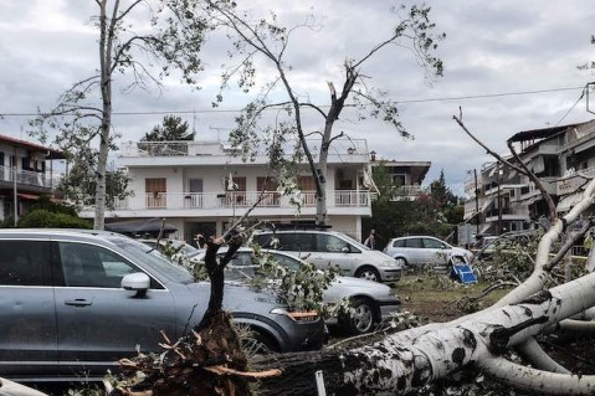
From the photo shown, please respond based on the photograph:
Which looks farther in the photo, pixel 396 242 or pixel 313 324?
pixel 396 242

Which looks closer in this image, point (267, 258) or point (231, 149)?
point (267, 258)

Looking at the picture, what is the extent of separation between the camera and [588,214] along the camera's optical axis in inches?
408

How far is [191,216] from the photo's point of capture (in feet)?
156

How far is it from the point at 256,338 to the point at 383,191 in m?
52.6

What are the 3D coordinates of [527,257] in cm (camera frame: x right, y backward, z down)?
(293, -964, 76)

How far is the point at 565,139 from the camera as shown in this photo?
58.0 metres

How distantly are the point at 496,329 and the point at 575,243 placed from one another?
2561 mm

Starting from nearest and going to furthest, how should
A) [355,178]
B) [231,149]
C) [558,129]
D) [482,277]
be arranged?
[482,277] < [231,149] < [355,178] < [558,129]

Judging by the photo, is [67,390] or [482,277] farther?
[482,277]

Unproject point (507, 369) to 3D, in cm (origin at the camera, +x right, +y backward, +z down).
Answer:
(171, -612, 140)

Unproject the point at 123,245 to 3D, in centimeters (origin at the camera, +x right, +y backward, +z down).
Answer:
(-157, -725, 44)

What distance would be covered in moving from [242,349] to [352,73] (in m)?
22.0

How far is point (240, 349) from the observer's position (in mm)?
4913

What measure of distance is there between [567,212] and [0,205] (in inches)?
2056

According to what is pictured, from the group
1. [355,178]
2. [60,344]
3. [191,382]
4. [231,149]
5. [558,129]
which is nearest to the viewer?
[191,382]

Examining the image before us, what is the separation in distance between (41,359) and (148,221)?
129 ft

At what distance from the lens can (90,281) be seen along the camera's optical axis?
695 centimetres

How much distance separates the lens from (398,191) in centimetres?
5935

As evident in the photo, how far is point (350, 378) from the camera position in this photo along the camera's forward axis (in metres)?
5.53

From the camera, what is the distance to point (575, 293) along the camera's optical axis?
664 cm

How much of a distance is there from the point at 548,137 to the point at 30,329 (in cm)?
5749

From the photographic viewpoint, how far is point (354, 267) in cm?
2106
